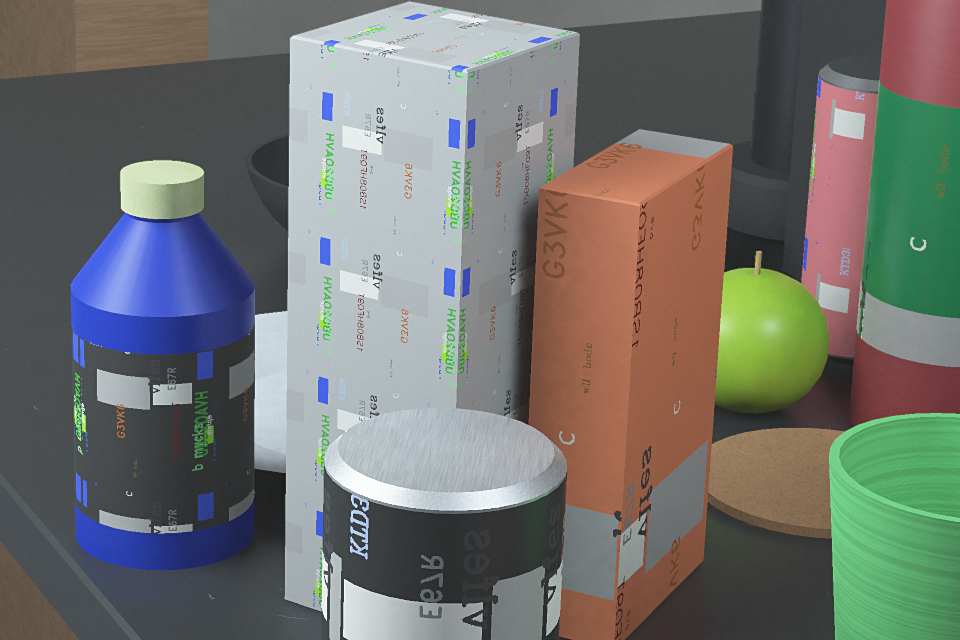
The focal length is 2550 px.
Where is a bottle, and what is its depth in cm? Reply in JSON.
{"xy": [163, 382], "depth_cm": 91.3}
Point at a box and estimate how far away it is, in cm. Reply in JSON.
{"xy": [630, 367], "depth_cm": 85.3}
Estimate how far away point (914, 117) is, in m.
1.03
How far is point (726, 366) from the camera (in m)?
1.07
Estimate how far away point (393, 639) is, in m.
0.76
